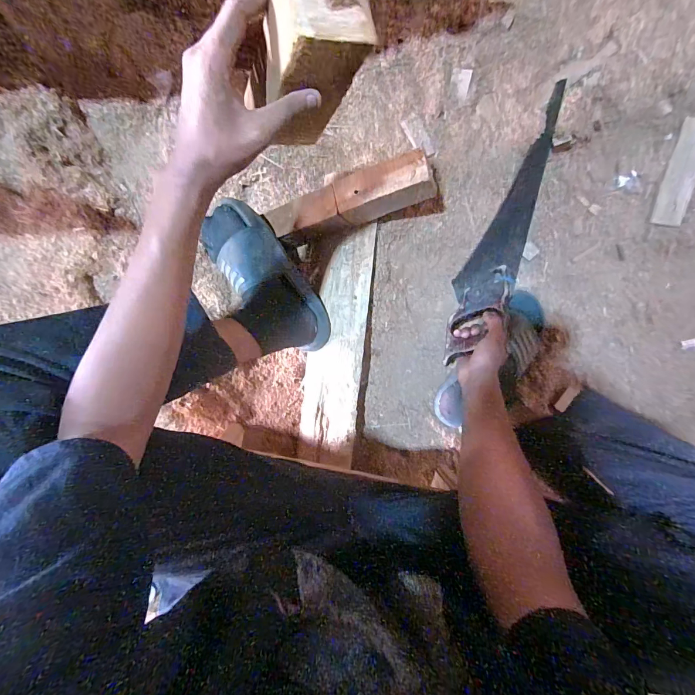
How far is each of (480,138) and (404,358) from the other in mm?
394

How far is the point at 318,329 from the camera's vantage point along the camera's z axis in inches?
23.47

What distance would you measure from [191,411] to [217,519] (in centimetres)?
33.4

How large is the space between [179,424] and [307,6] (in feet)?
2.02

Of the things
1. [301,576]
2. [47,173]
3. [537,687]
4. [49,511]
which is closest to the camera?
[49,511]

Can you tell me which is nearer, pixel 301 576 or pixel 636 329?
pixel 301 576

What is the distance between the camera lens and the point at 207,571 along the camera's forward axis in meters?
0.30

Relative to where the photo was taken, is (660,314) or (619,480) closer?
(619,480)

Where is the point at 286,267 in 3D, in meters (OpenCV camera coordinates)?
(-0.094, -0.123, 0.553)

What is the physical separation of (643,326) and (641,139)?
325 mm

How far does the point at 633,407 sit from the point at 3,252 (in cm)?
117.4

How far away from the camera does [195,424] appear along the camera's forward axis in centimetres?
62.7

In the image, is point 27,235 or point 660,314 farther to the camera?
point 660,314

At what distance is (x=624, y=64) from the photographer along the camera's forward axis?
609 mm

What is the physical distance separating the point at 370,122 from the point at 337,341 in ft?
1.22

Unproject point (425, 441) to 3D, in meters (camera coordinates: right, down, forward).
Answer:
(0.144, 0.173, 0.668)

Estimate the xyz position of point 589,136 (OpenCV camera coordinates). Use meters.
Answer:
(0.412, -0.358, 0.626)

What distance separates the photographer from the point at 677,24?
60.6cm

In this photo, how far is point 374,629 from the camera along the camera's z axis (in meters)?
0.31

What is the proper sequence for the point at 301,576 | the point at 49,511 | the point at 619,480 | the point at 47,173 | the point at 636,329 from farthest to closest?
the point at 636,329, the point at 47,173, the point at 619,480, the point at 301,576, the point at 49,511

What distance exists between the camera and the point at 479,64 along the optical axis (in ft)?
1.96

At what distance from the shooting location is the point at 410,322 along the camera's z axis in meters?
0.66

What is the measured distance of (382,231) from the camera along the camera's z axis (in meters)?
0.61
